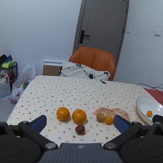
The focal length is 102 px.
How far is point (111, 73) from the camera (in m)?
0.920
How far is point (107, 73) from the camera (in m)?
0.913
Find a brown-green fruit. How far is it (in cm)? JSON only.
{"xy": [100, 117], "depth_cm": 29.4}
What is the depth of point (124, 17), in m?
1.386
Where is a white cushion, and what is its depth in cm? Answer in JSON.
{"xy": [81, 72], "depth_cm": 90.9}
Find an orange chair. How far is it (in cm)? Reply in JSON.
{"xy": [94, 60], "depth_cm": 101.6}
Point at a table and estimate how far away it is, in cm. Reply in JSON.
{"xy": [81, 90], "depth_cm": 46.0}
